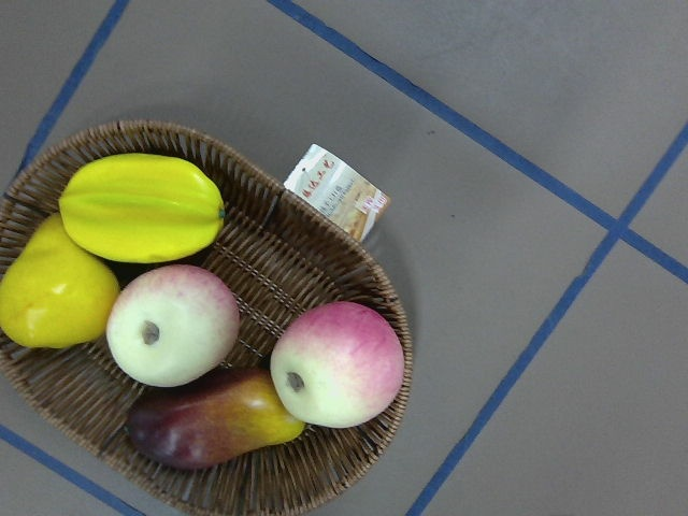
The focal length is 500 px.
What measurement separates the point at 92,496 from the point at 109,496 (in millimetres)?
13

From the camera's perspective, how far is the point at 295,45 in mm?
365

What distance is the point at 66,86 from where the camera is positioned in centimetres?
37.0

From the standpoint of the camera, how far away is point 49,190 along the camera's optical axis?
344 millimetres

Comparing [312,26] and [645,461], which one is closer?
[312,26]

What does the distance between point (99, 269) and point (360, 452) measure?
0.709 feet

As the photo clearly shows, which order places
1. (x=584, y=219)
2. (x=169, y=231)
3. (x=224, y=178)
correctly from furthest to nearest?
1. (x=584, y=219)
2. (x=224, y=178)
3. (x=169, y=231)

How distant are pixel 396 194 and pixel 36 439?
0.342 metres

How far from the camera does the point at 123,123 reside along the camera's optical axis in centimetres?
32.6

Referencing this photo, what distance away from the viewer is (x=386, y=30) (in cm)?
36.3

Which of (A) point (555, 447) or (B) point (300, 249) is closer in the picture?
(B) point (300, 249)

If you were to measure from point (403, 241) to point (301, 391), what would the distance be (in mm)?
138

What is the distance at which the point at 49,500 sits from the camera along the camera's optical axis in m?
0.396

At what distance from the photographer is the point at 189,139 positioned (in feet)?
1.083

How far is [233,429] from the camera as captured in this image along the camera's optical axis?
33.0cm

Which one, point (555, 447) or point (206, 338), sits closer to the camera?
point (206, 338)

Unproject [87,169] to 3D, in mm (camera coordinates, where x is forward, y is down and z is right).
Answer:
(320, -56, -166)

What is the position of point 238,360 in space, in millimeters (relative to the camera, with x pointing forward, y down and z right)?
(378, 79, -81)

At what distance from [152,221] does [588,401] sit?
13.58 inches

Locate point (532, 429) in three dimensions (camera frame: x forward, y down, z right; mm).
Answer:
(388, 135, 146)

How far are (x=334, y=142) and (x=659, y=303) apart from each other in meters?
0.275

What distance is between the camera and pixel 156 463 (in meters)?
0.357

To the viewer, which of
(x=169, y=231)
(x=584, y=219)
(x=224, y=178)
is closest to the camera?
(x=169, y=231)
